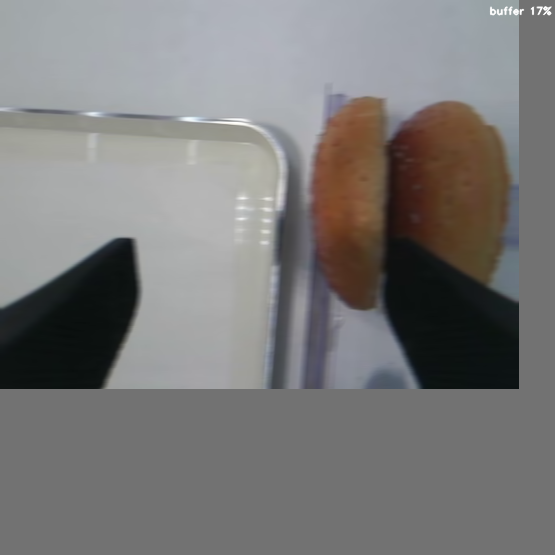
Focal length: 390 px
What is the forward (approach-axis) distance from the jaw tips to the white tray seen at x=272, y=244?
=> 11 cm
